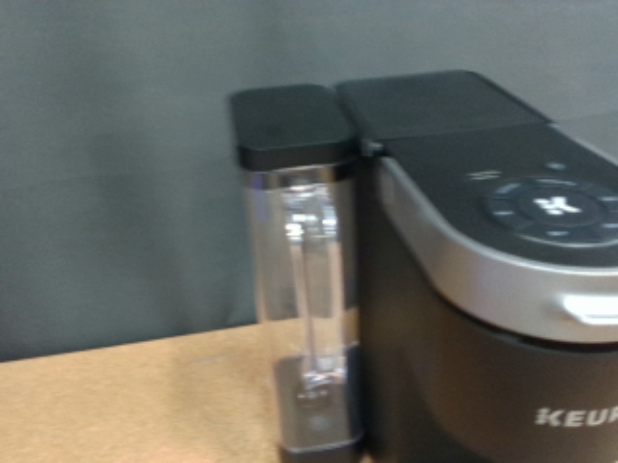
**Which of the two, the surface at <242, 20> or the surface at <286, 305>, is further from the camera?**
The surface at <242, 20>

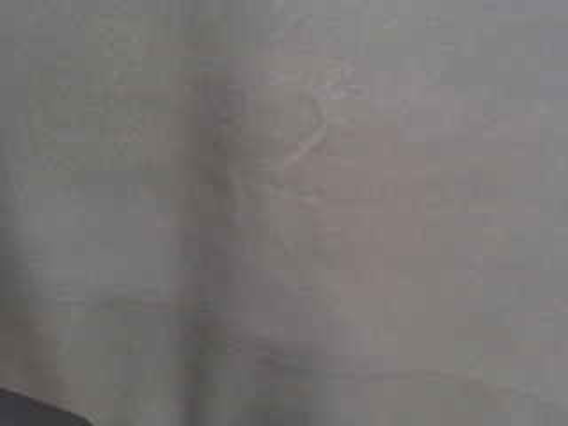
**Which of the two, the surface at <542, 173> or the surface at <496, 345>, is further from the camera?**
The surface at <496, 345>

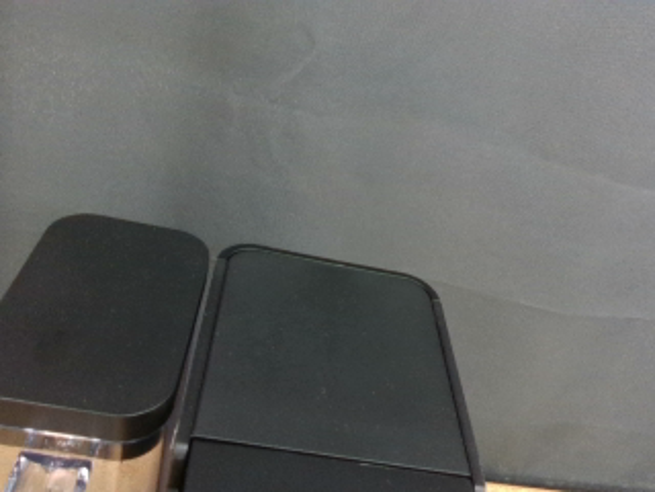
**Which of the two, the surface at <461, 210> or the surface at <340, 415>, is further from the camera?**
The surface at <461, 210>

